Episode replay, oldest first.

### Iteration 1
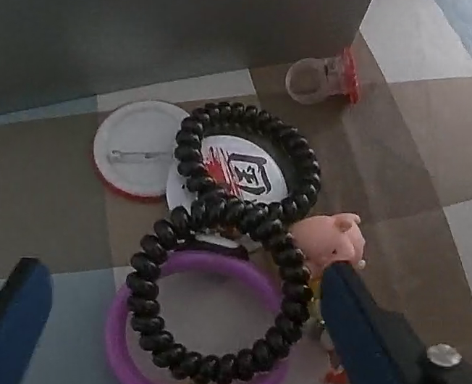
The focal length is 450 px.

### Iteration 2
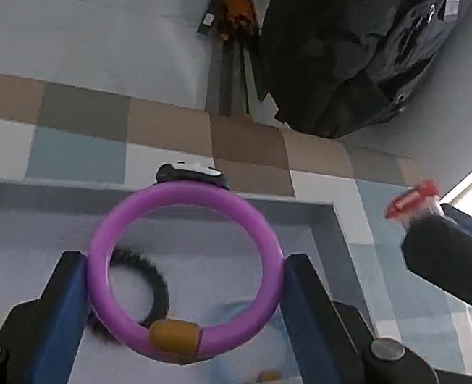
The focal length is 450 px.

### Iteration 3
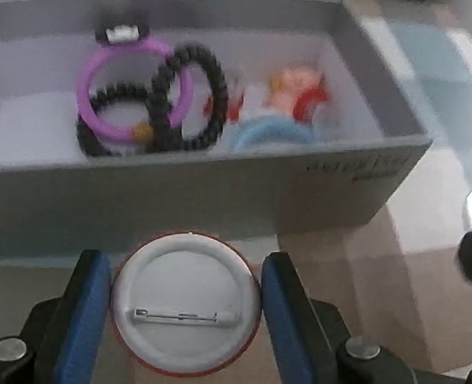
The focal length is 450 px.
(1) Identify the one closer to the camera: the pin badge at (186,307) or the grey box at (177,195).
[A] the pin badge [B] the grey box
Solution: A
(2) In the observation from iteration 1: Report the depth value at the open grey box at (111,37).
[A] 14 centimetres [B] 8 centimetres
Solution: A
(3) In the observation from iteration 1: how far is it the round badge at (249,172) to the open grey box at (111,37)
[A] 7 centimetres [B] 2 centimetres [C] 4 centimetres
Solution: A
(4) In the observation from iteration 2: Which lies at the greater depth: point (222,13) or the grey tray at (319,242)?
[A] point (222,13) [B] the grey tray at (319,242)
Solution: A
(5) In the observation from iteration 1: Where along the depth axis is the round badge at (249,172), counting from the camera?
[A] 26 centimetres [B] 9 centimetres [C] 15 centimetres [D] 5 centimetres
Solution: C
